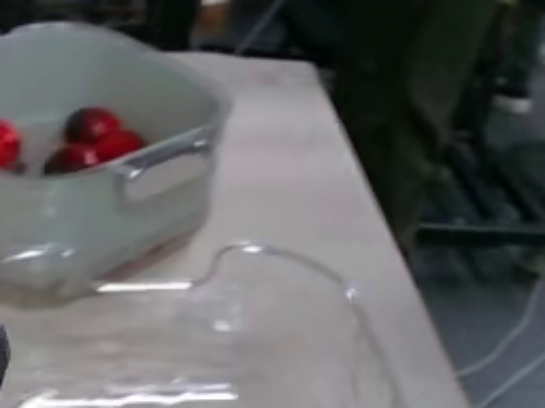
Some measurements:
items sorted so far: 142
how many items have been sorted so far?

142 items

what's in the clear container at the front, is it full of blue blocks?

no, it looks empty

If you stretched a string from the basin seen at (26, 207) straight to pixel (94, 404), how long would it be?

9.4 cm

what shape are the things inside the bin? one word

round

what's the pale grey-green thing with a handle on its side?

a plastic bin

